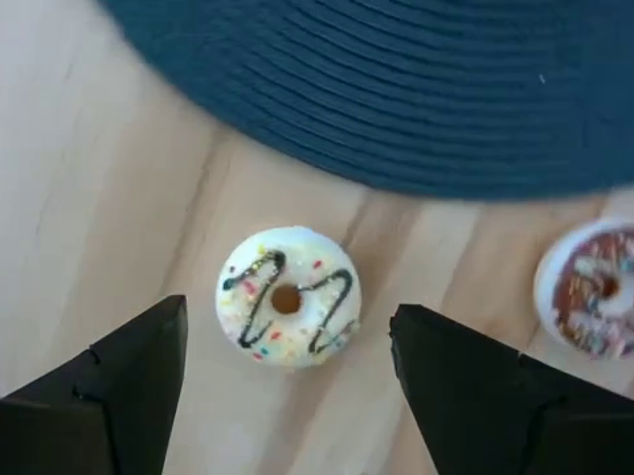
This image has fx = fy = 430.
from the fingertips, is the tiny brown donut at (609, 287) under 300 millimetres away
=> Yes.
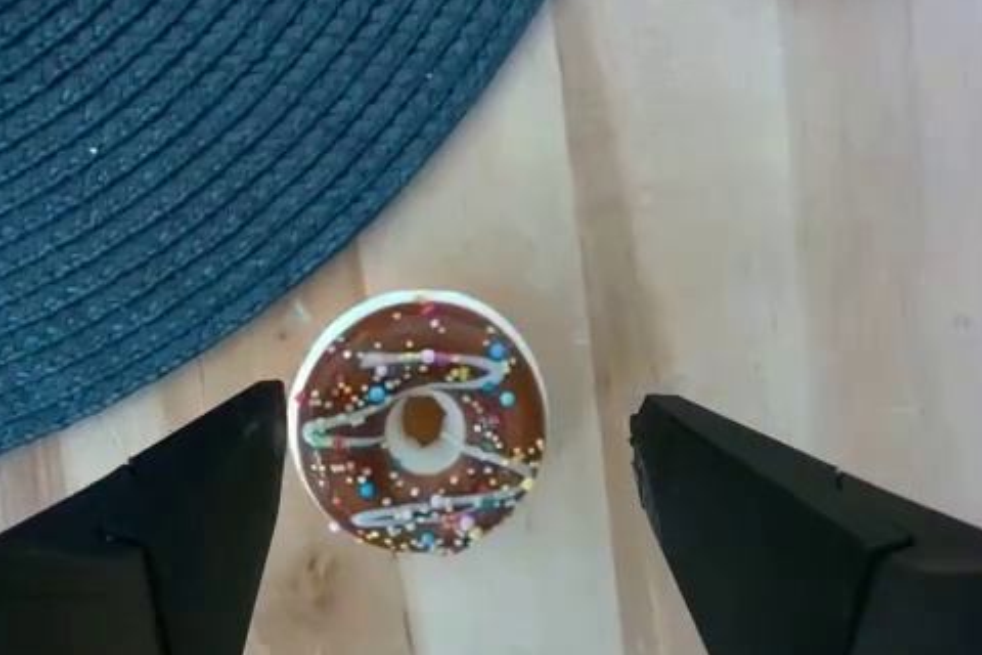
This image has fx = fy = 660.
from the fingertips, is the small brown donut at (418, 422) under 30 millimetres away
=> Yes.
